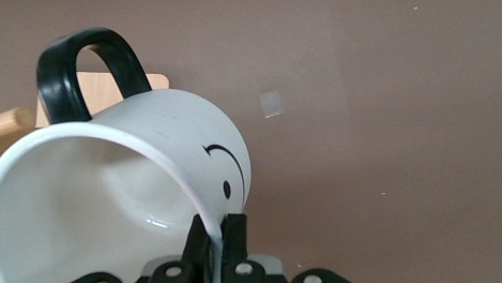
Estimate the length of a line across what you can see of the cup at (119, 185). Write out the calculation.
Physical span ≈ 8.0 cm
Edge pixels: (2, 155), (228, 213)
Span in pixels = √((228 − 2)² + (213 − 155)²) = 233 px
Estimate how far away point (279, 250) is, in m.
0.495
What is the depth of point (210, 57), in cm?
52.0
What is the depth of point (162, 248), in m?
0.207
